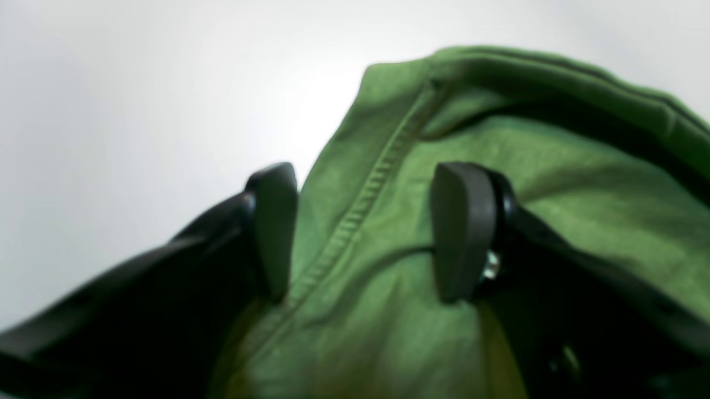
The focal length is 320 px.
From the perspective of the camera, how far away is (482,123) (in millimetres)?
112

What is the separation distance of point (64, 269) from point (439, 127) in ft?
0.45

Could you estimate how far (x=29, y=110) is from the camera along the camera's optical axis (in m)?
0.12

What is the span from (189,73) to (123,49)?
2.8 cm

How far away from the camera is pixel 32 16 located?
0.13m

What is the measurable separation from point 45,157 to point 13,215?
2.2 cm

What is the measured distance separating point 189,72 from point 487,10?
0.12 m

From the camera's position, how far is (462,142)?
0.367 feet

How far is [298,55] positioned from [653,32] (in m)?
0.15

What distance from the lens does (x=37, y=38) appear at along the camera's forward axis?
0.413 ft

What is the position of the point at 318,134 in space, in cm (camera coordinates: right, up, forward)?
(-1.3, 2.4, 11.7)

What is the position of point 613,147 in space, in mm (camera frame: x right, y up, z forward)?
(90, 18, 107)

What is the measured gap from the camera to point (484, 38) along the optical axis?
12.6cm

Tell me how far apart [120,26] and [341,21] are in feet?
0.28

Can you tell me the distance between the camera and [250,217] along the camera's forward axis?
81 millimetres

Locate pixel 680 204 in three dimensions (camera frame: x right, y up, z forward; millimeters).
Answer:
(110, -2, 102)

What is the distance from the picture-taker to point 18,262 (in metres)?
0.11

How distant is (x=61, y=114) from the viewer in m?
0.12
